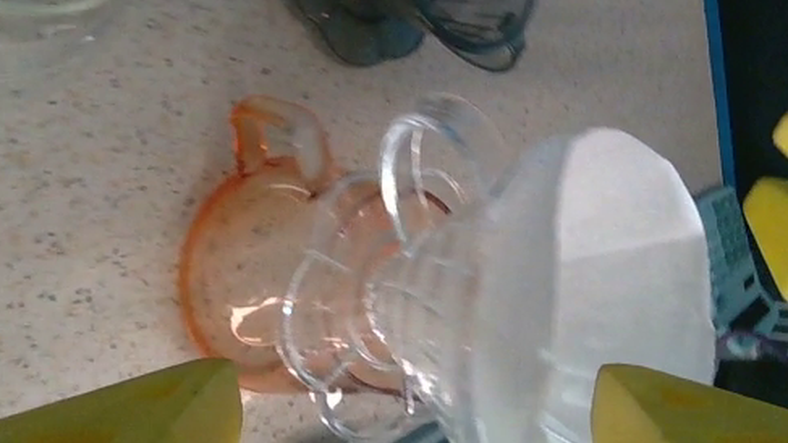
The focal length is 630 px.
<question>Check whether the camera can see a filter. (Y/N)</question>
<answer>Y</answer>
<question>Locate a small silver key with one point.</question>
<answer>This photo doesn't show any small silver key.</answer>
